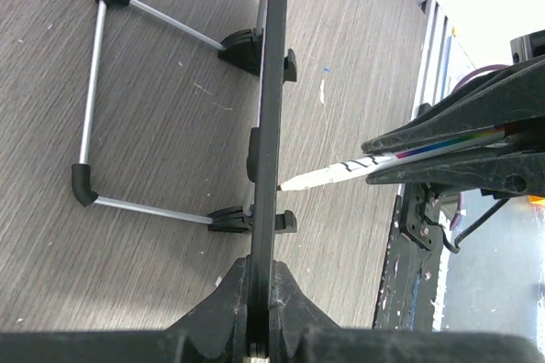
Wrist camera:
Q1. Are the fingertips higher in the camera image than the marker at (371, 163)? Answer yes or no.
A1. no

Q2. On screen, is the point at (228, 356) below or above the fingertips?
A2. below

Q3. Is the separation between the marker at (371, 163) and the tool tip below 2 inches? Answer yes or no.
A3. no

